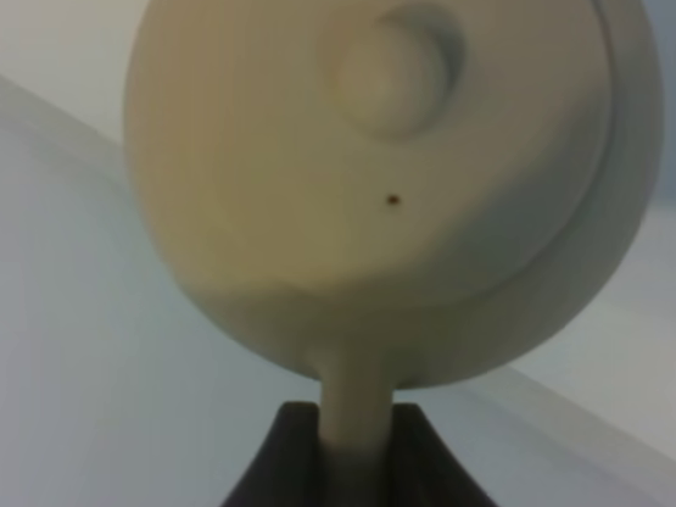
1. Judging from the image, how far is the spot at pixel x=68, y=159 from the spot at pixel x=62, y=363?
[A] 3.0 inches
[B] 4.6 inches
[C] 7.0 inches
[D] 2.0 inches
[B]
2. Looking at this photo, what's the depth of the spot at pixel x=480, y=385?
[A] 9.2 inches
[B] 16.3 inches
[B]
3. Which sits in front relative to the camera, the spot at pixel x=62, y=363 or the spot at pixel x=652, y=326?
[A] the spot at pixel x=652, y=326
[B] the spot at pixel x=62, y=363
[A]
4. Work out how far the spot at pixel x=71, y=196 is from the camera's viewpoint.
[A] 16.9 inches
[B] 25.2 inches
[A]
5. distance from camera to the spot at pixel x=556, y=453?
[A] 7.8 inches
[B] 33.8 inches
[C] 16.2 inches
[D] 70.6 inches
[C]
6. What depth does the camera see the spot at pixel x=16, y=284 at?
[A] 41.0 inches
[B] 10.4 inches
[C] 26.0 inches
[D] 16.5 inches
[D]
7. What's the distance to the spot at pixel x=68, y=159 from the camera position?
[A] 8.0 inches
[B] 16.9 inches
[B]
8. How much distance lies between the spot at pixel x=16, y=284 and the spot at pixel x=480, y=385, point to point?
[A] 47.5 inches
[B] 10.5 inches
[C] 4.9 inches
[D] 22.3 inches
[B]
